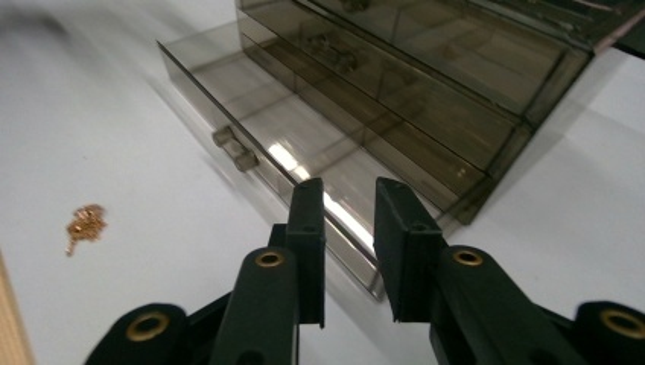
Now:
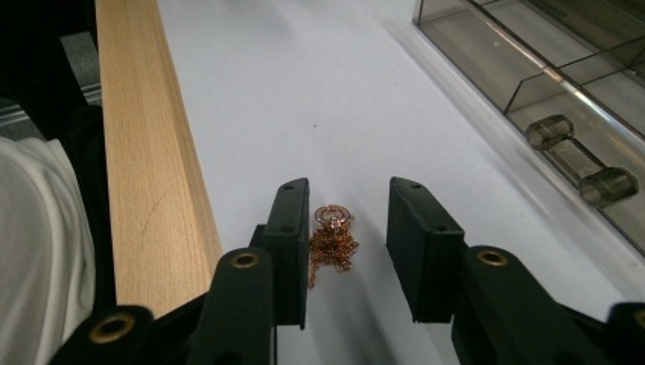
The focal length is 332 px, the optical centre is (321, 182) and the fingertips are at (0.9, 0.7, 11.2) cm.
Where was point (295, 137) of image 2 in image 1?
[70, 166]
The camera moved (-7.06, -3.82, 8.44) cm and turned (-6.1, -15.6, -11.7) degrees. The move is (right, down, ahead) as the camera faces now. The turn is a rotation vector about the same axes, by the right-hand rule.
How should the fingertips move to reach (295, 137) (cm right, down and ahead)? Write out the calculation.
In image 1: (70, 166)
Lens distortion: small
With the camera's turn undone = (70, 166) rotated by (6.1, 15.6, 11.7) degrees = (197, 99)
Disparity in x = 197 - 295 = -98 px
Pixels from centre = 197 - 321 = -124 px
Depth = (focal length * move right - pixels from centre * move ahead) / disparity = (332 * (-7.06) - (-124) * 8.44) / (-98) = (-2343.92 - (-1046.56)) / (-98) = -1297.36 / (-98) = 13.2 cm
Right of the camera = (x - centre x) * depth / focal length = (295 - 321) * 13.2 / 332 = -1.0 cm
Down from the camera = (y - centre y) * depth / focal length = (137 - 182) * 13.2 / 332 = -1.8 cm
From the fingertips = (right, down, depth) - fingertips = (-1.0, -1.8, 13.2) - (0.9, 0.7, 11.2) = (-1.9, -2.5, 2.0) cm
Between the fingers? no
